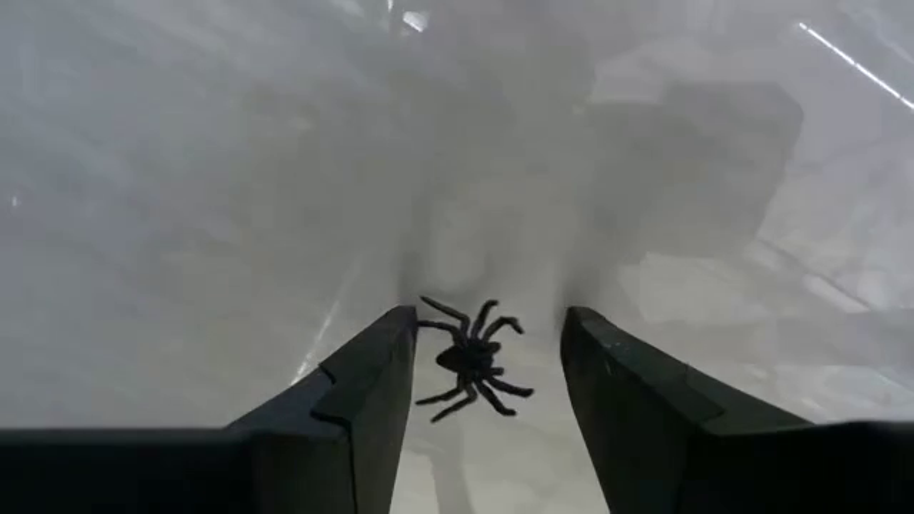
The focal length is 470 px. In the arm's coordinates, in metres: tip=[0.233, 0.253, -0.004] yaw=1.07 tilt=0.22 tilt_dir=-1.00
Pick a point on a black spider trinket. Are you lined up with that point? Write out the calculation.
Black spider trinket: pixel (470, 359)
Spot straight below the gripper: (497, 330)
Gap right in the image ≈ -0.006 m
Gap up in the image ≈ -0.008 m
Image right, in the arm's axes = (cos(yaw), sin(yaw)) = (cos(1.07), sin(1.07)) = (0.480, 0.877)
Image up, in the arm's axes = (-sin(yaw), cos(yaw)) = (-0.877, 0.480)
Move = gap right × image right + gap up × image up = -0.006 × (0.480, 0.877) + (-0.008) × (-0.877, 0.480) = (0.004, -0.009) m
Goal = tip + move = (0.233, 0.253) + (0.004, -0.009) = (0.237, 0.244) m
Distance to move = √(0.004² + (-0.009)²) = 0.010 m
Lined up (within 0.02 m)? 0.010 < 0.02, so yes
